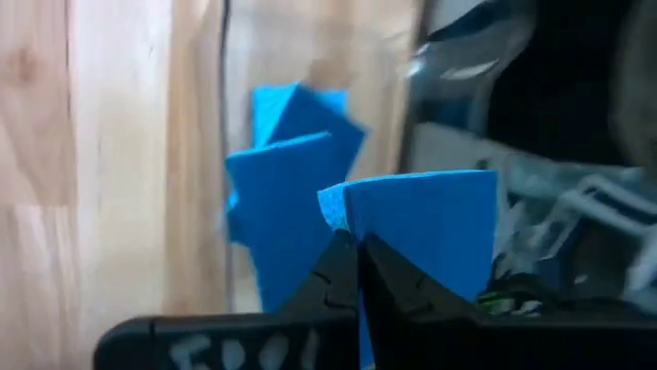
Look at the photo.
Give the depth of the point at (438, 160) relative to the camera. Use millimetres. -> 339 mm.
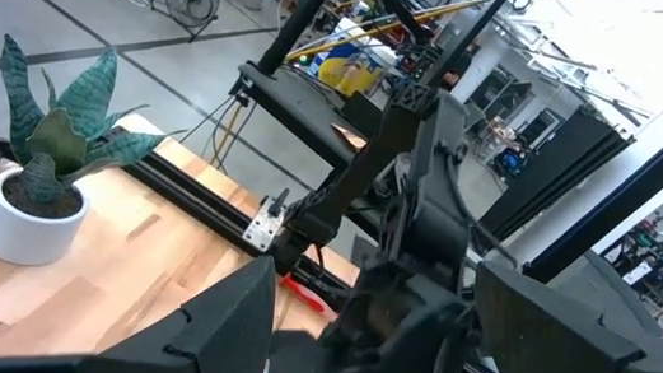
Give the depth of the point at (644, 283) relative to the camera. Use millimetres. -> 3867 mm.
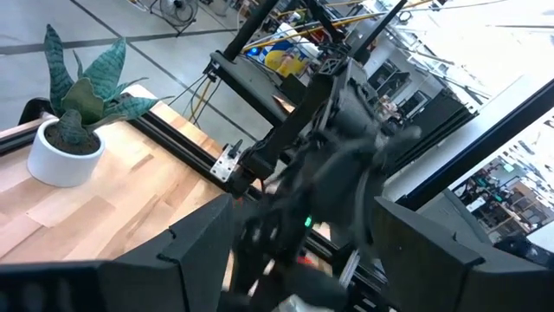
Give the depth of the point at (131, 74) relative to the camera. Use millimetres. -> 2365 mm.
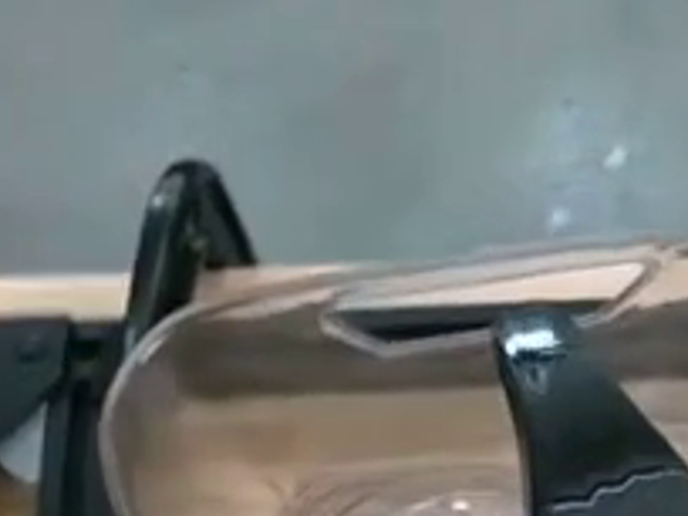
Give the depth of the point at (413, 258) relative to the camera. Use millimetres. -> 1295 mm.
